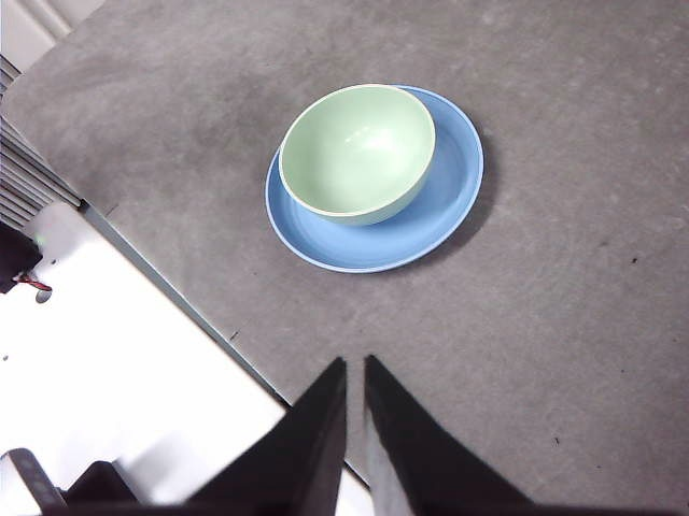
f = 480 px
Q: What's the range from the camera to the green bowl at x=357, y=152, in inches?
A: 18.1
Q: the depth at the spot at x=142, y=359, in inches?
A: 17.2
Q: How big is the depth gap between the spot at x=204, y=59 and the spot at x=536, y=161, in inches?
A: 6.9
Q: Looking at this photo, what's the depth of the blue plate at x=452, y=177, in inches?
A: 16.9
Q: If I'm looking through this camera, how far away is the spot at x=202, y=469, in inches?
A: 15.0
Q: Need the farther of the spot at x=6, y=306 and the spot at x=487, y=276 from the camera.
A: spot at x=6, y=306
